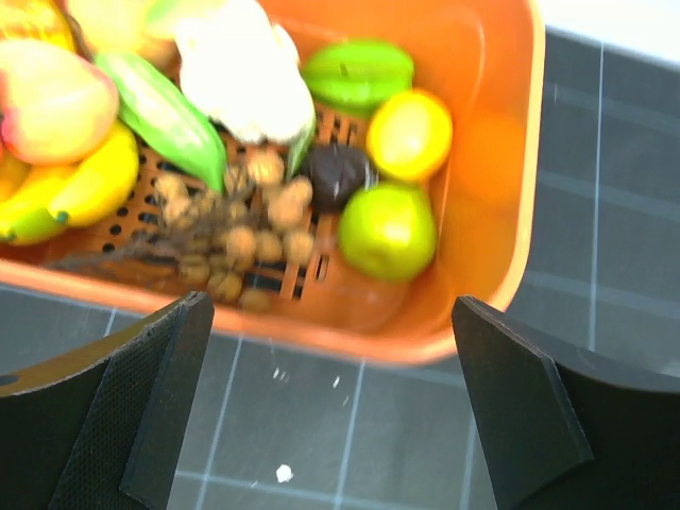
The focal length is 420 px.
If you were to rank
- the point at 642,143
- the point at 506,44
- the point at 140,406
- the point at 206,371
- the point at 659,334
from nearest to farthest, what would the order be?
the point at 140,406 < the point at 506,44 < the point at 206,371 < the point at 659,334 < the point at 642,143

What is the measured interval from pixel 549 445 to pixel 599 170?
1.445 feet

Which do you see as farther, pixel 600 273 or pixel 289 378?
pixel 600 273

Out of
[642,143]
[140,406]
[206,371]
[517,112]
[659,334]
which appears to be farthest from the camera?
[642,143]

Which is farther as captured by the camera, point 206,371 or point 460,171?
point 206,371

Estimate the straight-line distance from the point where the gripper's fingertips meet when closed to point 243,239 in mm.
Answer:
145

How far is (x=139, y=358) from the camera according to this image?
9.7 centimetres

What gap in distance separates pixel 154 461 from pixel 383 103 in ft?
1.006

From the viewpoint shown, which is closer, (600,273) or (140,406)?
(140,406)

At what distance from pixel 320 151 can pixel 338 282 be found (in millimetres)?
105

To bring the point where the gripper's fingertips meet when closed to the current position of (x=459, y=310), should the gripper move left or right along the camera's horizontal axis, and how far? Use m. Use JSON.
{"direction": "right", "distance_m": 0.044}

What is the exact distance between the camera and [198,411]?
1.068 ft

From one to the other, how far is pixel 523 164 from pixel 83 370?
222 mm

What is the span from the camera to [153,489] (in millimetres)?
104

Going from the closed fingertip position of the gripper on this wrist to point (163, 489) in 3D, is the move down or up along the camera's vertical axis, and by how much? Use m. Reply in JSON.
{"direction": "down", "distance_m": 0.044}

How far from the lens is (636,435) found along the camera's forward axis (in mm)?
60

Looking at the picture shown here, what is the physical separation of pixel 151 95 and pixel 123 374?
268 mm

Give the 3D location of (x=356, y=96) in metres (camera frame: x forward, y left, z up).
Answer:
(0.344, -0.013, 0.133)

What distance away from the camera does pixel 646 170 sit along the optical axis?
0.446m

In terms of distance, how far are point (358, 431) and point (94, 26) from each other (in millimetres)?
370

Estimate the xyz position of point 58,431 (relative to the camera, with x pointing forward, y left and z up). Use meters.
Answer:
(0.069, 0.047, -0.029)

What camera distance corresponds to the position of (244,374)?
337 millimetres

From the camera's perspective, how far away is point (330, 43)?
35.8cm

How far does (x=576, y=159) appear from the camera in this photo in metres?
0.435

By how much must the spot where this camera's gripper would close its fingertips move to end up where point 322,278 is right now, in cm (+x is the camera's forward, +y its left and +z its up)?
(19.4, 1.2, 0.0)

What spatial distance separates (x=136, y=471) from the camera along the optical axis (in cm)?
9.5

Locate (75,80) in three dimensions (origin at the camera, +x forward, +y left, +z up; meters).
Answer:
(0.256, 0.165, 0.110)
